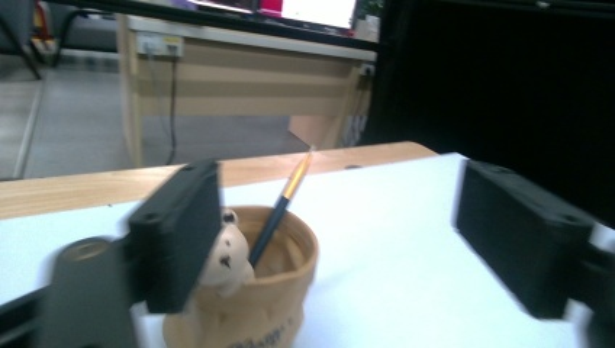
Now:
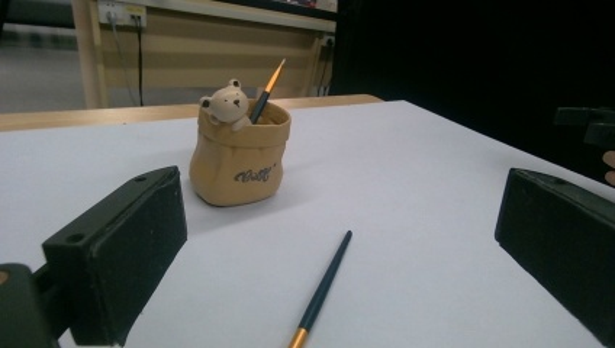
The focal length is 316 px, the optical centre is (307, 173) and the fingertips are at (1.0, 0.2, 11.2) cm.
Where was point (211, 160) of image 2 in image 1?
[190, 328]
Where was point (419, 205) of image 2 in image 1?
out of view
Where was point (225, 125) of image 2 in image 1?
[209, 289]
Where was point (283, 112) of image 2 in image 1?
[307, 233]
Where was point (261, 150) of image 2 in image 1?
[268, 309]
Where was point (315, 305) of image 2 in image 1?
out of view
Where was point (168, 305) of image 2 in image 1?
out of view
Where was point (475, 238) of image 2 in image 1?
out of view
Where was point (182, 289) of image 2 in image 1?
out of view
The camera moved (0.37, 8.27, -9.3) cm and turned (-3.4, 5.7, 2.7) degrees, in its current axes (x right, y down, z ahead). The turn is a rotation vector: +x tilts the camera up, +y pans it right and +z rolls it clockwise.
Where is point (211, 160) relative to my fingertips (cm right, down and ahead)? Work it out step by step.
Same point in image 1: (190, 328)
Lens distortion: small
Corrected for the turn = (190, 328) rotated by (3.4, -5.7, -2.7) degrees = (164, 317)
Disparity in y = 317 − 160 = 157 px
Pixels from centre = 317 − 173 = 144 px
Depth = (focal length × move down − pixels from centre × move ahead) / disparity = (316 × 8.27 − 144 × (-9.3)) / 157 = (2613.32 − (-1339.2)) / 157 = 3952.52 / 157 = 25.2 cm
Right of the camera = (x − centre x) × depth / focal length = (211 − 307) × 25.2 / 316 = -7.7 cm
Down from the camera = (y − centre y) × depth / focal length = (160 − 173) × 25.2 / 316 = -1.0 cm
From the fingertips = (right, down, depth) − fingertips = (-7.7, -1.0, 25.2) − (1.0, 0.2, 11.2) = (-8.7, -1.2, 14.0) cm
Between the fingers? no
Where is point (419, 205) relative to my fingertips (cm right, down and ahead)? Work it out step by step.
Same point in image 1: out of view, so can't triangulate
Estimated depth ≈ 34.5 cm
Right of the camera ≈ 12.4 cm
Down from the camera ≈ 3.4 cm
From the fingertips = (right, down, depth) − fingertips = (12.4, 3.4, 34.5) − (1.0, 0.2, 11.2) = (11.4, 3.2, 23.3) cm
Between the fingers? no
